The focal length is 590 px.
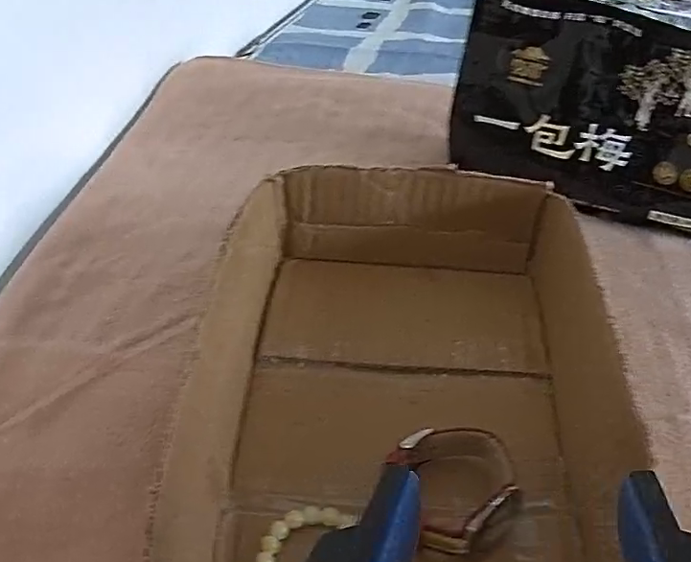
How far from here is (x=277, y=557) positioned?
22.1 centimetres

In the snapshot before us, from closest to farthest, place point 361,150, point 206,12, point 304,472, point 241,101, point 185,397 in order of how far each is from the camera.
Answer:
point 185,397 → point 304,472 → point 361,150 → point 241,101 → point 206,12

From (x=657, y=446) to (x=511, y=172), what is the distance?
223 mm

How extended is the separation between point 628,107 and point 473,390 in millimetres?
232

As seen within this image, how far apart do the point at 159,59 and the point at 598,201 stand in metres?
0.43

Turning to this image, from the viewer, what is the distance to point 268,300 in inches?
13.12

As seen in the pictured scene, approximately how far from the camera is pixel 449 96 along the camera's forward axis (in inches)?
20.96

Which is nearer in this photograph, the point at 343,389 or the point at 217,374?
the point at 217,374

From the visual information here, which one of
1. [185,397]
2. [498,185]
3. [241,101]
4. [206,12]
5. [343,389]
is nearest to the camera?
[185,397]

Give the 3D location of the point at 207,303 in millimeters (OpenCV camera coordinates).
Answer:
(-61, 9, 253)

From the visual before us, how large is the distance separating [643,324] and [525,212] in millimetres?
100

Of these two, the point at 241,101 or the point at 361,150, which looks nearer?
the point at 361,150

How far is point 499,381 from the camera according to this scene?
0.29 m

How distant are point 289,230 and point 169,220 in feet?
0.34

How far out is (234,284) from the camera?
28.3 cm

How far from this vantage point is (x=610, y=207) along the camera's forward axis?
0.39m

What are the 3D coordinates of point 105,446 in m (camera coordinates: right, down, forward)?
(-0.124, 0.077, 0.271)

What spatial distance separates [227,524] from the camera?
0.23m

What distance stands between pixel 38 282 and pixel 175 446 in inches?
8.61

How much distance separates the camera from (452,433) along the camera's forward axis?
25.1 centimetres

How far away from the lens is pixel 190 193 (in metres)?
0.42

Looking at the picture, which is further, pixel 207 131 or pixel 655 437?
pixel 207 131

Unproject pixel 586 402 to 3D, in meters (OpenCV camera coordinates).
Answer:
(0.106, 0.054, 0.243)
